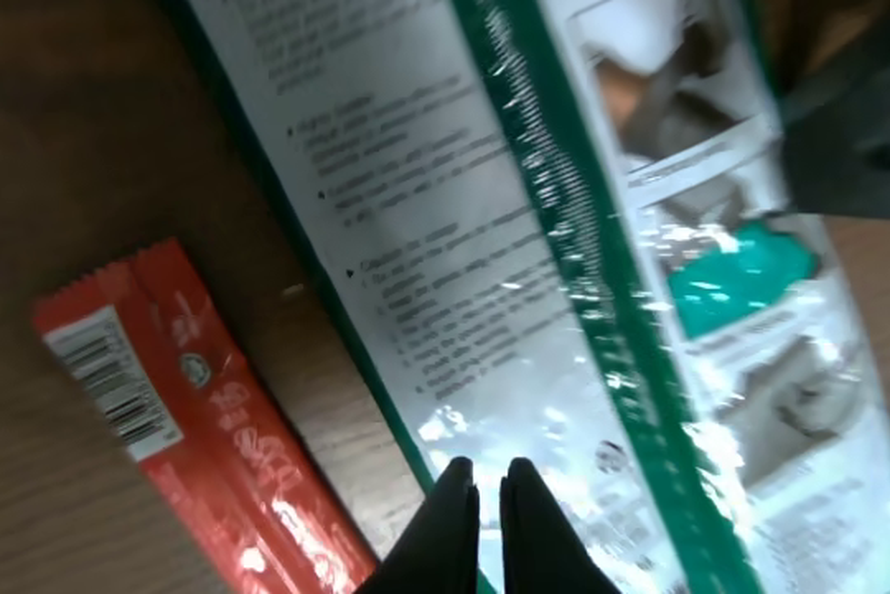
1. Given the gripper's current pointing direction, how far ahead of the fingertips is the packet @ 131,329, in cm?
2.6
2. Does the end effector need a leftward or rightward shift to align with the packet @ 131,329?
left
